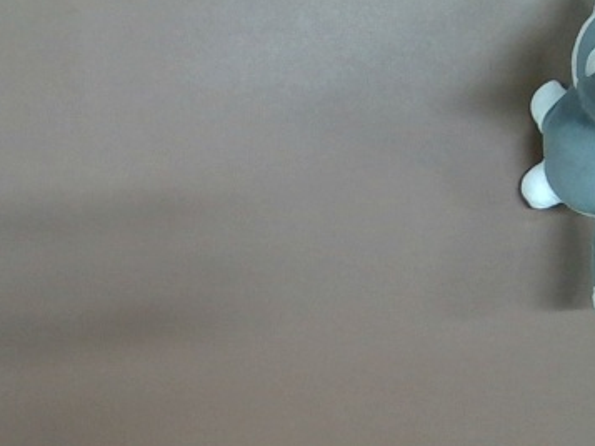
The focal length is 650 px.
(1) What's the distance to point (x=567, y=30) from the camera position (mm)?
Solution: 601 millimetres
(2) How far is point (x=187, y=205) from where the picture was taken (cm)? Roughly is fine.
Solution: 59 centimetres
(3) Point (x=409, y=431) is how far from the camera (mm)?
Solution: 657 millimetres
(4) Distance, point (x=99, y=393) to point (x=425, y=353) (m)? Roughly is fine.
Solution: 0.33 metres
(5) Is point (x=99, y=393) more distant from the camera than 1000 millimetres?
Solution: No
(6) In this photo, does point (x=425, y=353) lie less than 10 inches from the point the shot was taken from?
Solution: No
